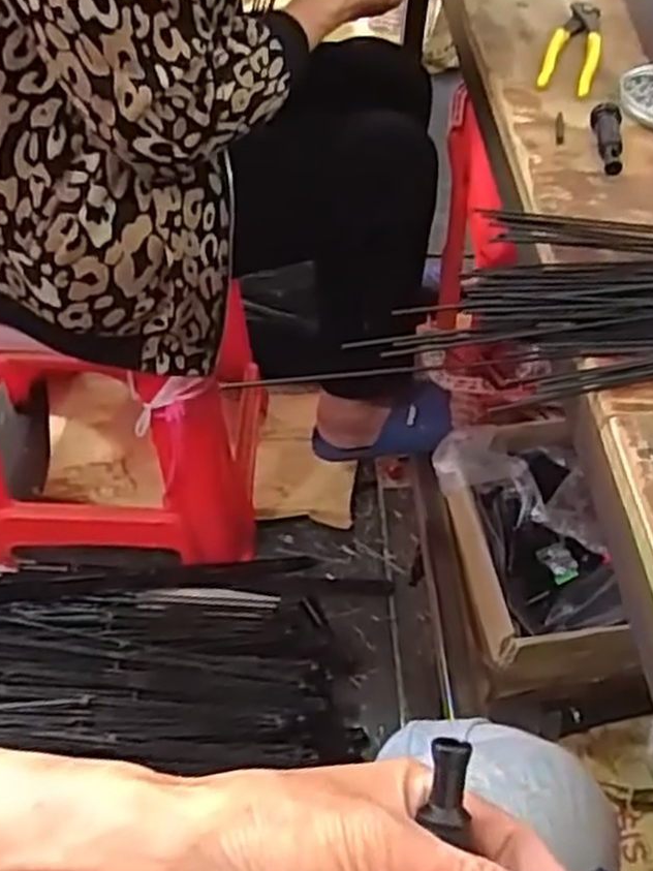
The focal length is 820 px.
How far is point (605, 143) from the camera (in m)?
0.629
